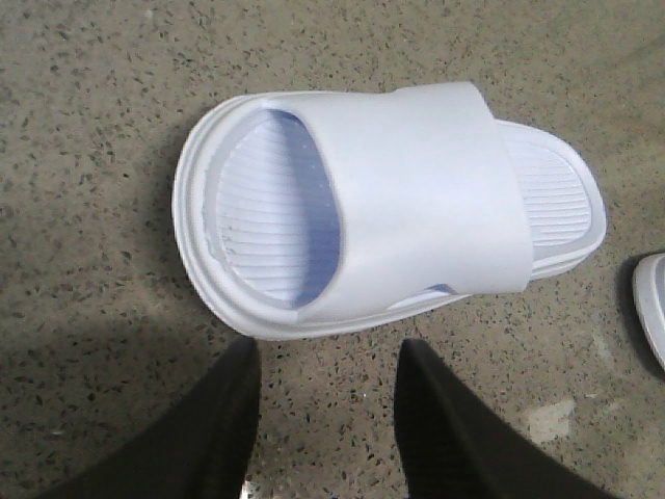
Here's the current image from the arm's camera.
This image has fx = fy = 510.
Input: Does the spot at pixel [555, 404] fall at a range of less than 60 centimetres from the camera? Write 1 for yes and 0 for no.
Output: 1
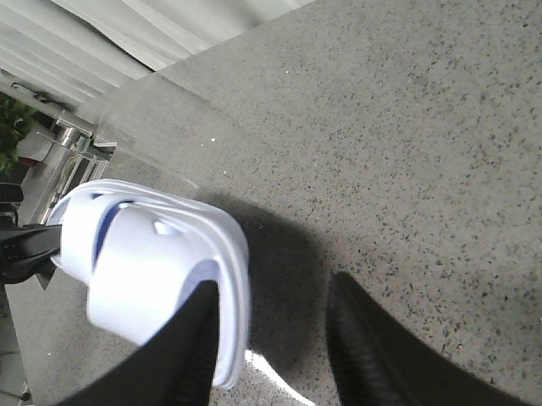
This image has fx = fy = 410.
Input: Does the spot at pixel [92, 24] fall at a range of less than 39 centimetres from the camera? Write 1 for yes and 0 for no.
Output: 0
